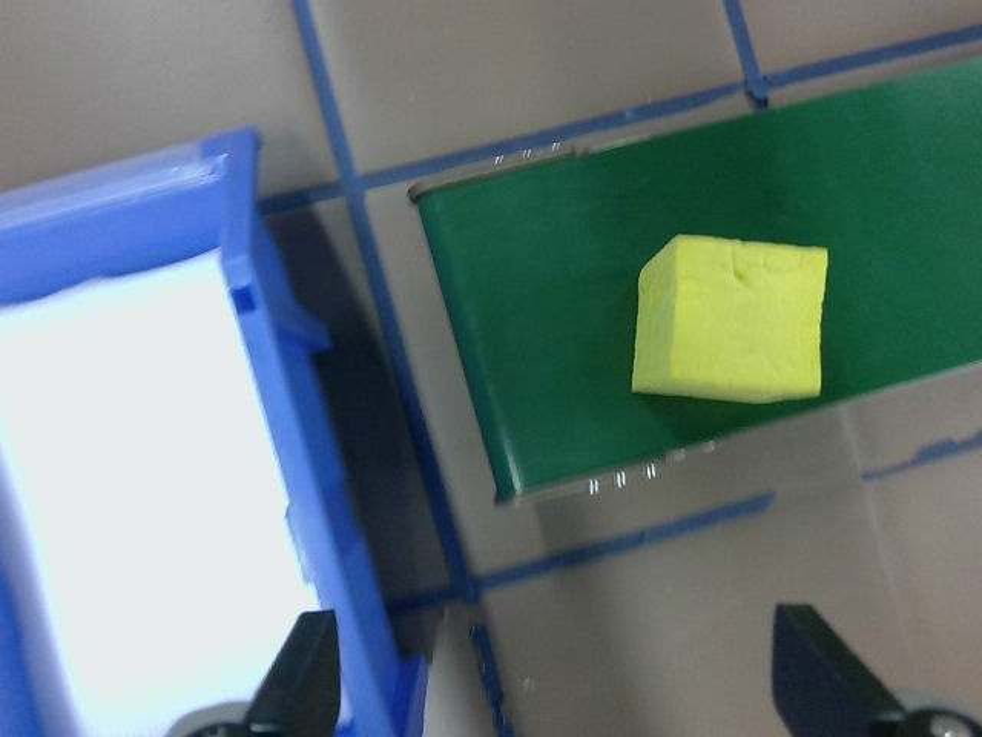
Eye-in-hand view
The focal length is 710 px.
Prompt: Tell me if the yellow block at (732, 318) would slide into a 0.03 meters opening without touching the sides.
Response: No

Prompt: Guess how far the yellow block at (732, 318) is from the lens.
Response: 29.5 centimeters

